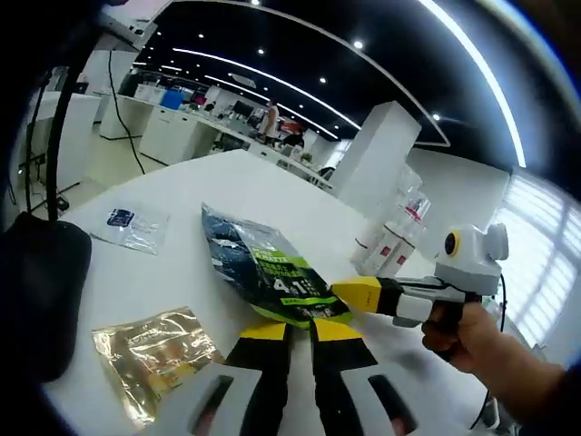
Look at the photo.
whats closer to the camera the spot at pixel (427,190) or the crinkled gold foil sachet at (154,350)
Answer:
The crinkled gold foil sachet at (154,350).
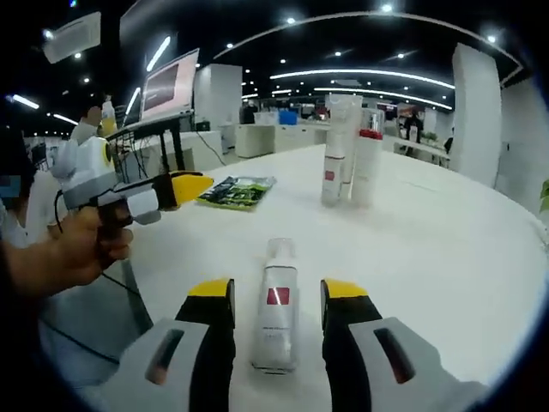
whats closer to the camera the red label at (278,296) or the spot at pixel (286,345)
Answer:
The spot at pixel (286,345).
